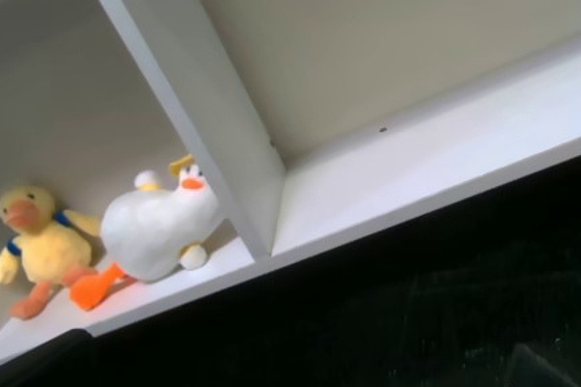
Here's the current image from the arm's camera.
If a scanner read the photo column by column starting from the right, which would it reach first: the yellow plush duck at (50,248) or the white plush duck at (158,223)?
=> The white plush duck.
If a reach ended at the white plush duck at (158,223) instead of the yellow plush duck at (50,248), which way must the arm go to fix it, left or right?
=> Left.
